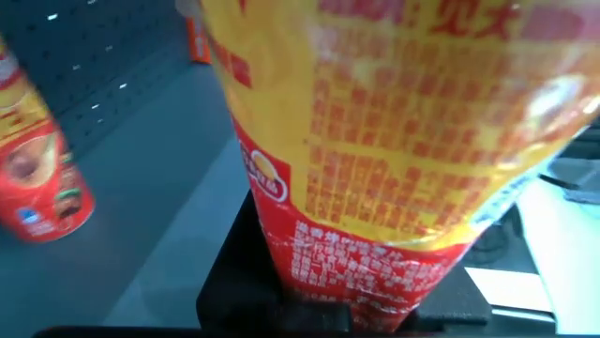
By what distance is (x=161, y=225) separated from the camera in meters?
0.315

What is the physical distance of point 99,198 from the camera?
1.067 ft

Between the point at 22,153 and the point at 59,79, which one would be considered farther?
the point at 59,79

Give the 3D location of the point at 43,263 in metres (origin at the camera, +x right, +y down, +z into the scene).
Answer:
(-0.228, 0.081, 0.270)

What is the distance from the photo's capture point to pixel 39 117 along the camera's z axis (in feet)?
0.732

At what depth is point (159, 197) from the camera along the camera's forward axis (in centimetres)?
34.1

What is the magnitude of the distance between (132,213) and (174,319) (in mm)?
128

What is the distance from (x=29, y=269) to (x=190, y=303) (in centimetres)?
14.6

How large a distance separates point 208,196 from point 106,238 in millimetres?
107

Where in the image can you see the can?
[394, 140]

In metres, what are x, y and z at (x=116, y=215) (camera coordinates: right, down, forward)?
(-0.189, 0.044, 0.316)

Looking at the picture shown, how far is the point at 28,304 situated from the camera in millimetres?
247

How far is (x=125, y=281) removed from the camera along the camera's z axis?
270mm

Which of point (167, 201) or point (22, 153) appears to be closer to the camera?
point (22, 153)

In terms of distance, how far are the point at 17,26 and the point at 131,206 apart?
189 mm

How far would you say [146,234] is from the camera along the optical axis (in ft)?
1.006

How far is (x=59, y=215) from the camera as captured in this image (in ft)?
0.870
